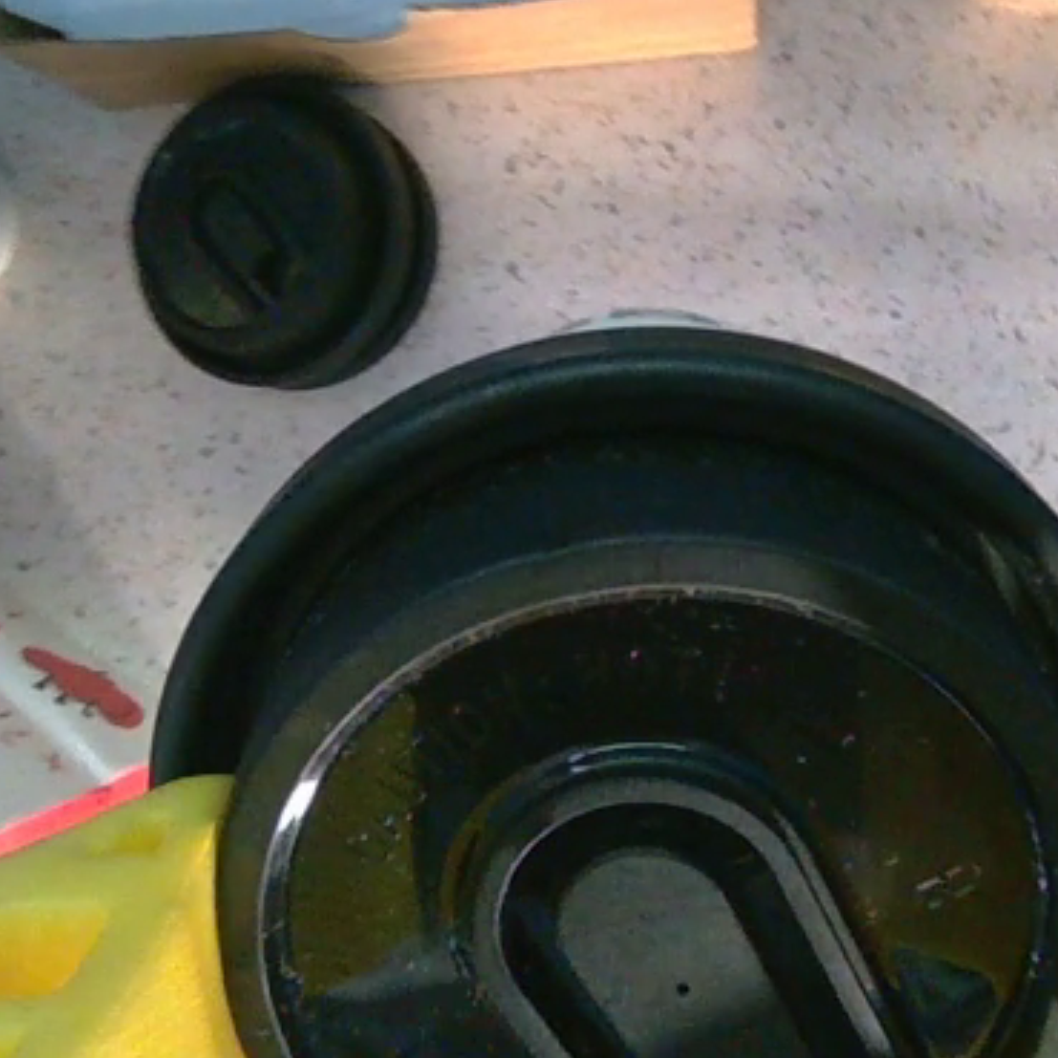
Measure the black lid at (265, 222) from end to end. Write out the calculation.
Real size ≈ 8.5 cm
Opposite edges: (173, 130), (388, 345)
Size in the image = sqrt((388 - 173)^2 + (345 - 130)^2) = 304 px
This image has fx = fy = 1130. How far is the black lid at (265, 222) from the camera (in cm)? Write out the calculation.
Depth = focal length * real size / size in the image = 1130 * 8.5 / 304 = 31.6 cm
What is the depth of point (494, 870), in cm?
7.9
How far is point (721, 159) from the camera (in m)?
0.331
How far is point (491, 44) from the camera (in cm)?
31.0
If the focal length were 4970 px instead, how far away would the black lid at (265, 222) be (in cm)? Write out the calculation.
Depth = focal length * real size / size in the image = 4970 * 8.5 / 304 = 139.0 cm
